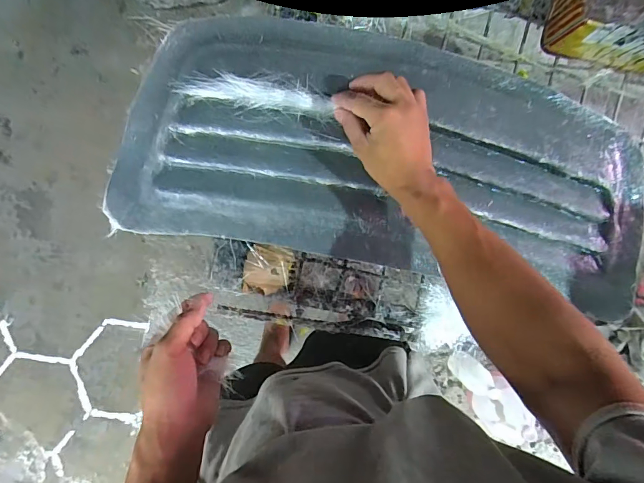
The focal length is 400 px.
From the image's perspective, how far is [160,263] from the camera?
1.305 meters

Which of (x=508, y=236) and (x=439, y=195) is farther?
(x=508, y=236)

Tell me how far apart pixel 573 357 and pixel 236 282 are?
369 mm

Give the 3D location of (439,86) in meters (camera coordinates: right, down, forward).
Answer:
(0.144, -0.189, 0.479)

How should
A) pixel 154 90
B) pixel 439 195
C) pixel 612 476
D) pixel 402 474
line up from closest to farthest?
pixel 612 476 → pixel 402 474 → pixel 439 195 → pixel 154 90

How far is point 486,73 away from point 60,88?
4.388 ft

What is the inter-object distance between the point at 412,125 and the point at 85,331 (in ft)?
4.246

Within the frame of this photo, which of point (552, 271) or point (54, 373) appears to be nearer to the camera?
point (552, 271)

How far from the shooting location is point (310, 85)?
18.01 inches

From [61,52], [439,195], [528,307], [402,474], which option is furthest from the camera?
[61,52]

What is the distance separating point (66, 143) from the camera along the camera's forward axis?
129.9 cm

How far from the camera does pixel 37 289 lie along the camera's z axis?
4.281ft

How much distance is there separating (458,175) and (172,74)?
360 millimetres

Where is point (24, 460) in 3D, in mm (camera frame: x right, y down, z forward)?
(-928, 684, 1289)

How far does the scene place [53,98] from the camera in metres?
1.296

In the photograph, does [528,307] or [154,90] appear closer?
[528,307]

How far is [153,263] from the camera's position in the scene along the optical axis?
4.277 ft

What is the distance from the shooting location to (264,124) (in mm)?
476

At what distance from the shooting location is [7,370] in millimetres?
1297

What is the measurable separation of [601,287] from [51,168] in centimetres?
148.5

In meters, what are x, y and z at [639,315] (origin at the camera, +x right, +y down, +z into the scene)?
(0.443, 0.103, 0.530)

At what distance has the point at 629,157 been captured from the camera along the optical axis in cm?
49.9

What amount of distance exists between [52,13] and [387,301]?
4.643 ft
